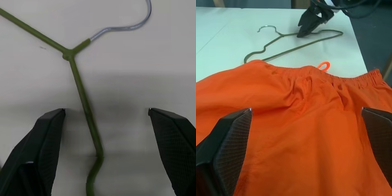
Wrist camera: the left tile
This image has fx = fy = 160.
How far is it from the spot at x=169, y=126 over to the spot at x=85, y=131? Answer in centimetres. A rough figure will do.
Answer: ~5 cm
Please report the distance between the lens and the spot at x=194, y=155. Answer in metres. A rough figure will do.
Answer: ~0.06 m
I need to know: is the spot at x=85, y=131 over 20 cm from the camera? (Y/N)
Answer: N
